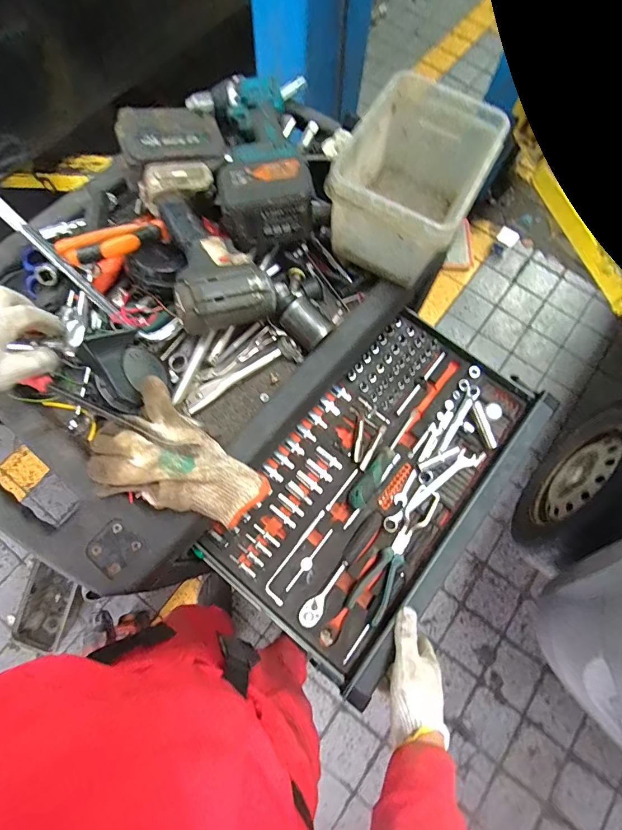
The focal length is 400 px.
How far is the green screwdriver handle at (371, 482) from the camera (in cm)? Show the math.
Opposite edges: (394, 451), (351, 508)
True span across the line of sight: about 11.7 cm
Span in pixels = sqrt((394 - 351)^2 + (508 - 451)^2) = 71 px
Distance = focal length * true span / span in pixels = 400 * 11.7 / 71 = 65.9 cm
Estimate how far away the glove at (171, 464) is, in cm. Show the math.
Opposite edges: (113, 421), (228, 528)
True span across the line of sight: about 17.4 cm
Span in pixels = sqrt((228 - 113)^2 + (528 - 421)^2) = 157 px
Distance = focal length * true span / span in pixels = 400 * 17.4 / 157 = 44.3 cm
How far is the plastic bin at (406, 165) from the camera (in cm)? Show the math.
Opposite edges: (456, 89), (360, 267)
True span across the line of sight: about 26.4 cm
Span in pixels = sqrt((456 - 360)^2 + (267 - 89)^2) = 202 px
Distance = focal length * true span / span in pixels = 400 * 26.4 / 202 = 52.3 cm
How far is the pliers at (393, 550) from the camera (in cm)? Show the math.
Opposite edges: (434, 482), (366, 618)
True span across the line of sight: about 23.9 cm
Span in pixels = sqrt((434 - 366)^2 + (618 - 482)^2) = 152 px
Distance = focal length * true span / span in pixels = 400 * 23.9 / 152 = 62.9 cm
